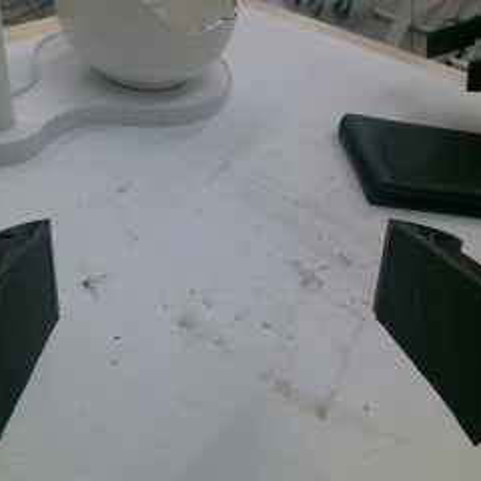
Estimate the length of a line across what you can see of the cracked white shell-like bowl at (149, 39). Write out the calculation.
Physical size ≈ 11.1 cm
Edges: (71, 45), (225, 45)
Apparent size = 225 − 71 = 154 px
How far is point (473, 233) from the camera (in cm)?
28.9
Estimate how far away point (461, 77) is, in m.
0.546
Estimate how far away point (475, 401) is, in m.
0.076
